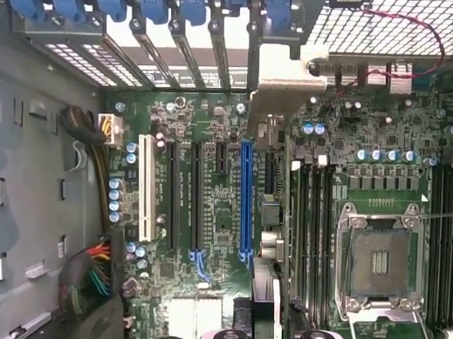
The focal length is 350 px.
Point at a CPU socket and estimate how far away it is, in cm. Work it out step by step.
Location: (379, 261)
Endpoints: (335, 261), (422, 261)
Span in pixels = 422 - 335 = 87 px
Physical span: about 7.7 cm
Distance = focal length * physical span / span in pixels = 350 * 7.7 / 87 = 31.0 cm
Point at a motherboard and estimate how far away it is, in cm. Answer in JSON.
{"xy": [215, 242], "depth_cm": 29.2}
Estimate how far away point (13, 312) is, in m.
0.18
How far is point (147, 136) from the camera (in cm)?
27.4
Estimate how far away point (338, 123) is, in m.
0.29
